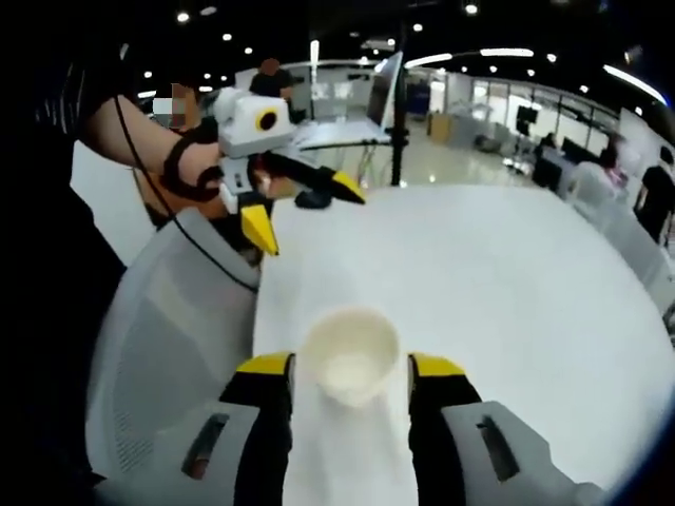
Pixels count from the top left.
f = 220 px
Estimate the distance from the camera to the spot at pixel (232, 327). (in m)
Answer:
0.274m
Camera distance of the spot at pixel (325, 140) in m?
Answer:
0.540m
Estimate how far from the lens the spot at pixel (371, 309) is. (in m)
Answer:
0.309m
